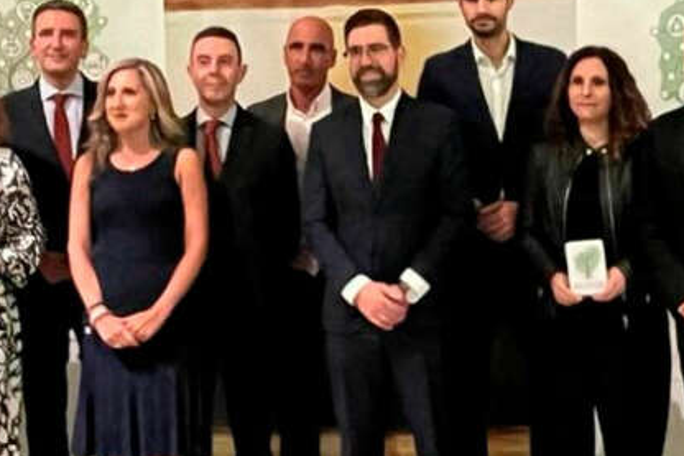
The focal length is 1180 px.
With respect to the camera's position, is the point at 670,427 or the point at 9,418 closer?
the point at 9,418

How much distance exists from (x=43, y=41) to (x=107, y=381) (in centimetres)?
121

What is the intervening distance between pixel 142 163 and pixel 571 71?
1362mm

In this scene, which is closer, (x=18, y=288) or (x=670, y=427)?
(x=18, y=288)

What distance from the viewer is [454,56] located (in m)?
4.22

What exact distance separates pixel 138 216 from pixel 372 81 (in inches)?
33.2

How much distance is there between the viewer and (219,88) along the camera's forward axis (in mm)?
3996

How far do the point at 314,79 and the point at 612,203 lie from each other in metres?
1.15

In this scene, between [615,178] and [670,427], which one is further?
[670,427]

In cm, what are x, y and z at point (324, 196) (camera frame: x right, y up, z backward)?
(-6, 10, -376)

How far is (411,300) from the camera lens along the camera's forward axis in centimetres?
362

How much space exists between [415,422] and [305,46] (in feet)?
4.42

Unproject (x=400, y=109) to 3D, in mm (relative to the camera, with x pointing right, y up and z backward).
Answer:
(184, 375, -3742)

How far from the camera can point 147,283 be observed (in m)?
3.58

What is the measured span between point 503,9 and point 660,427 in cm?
147

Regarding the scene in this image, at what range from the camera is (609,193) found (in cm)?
364

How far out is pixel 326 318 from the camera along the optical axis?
3.75 metres

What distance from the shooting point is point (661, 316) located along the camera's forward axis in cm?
365

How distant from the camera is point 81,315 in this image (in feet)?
13.6

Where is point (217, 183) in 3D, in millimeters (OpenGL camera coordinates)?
(-418, 149, -3959)

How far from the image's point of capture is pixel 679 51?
4.90 m
